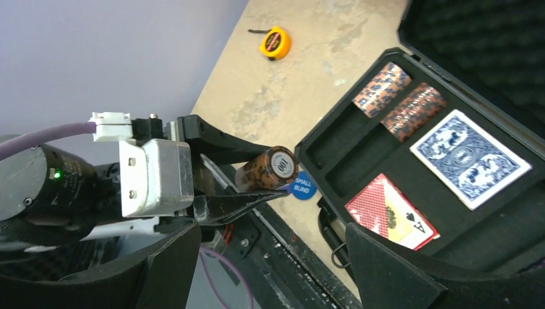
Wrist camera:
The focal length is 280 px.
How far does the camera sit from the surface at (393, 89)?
Around 0.349 meters

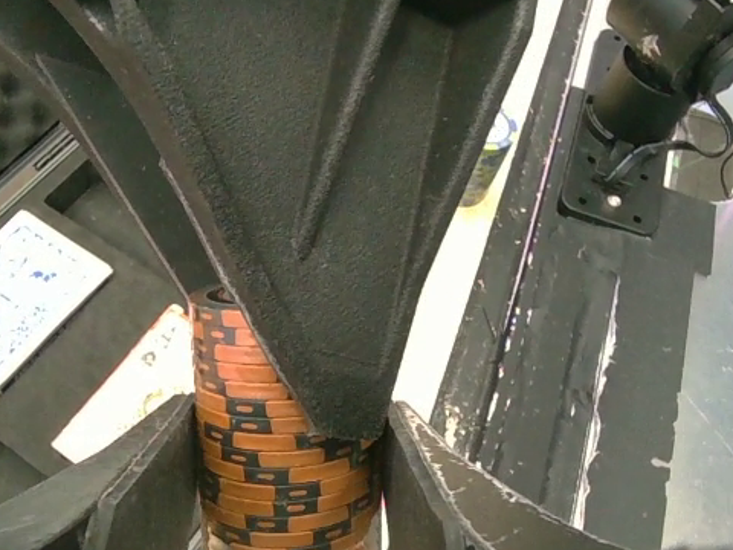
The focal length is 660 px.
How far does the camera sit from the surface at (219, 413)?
Around 0.120 meters

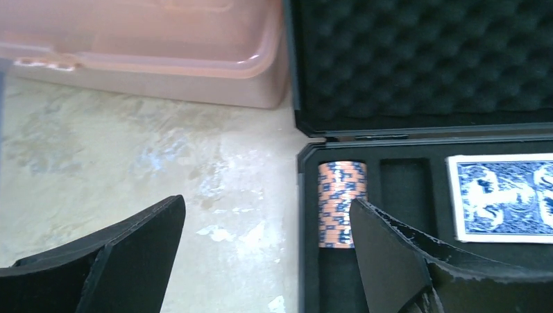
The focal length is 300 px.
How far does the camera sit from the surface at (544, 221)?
Around 0.208 meters

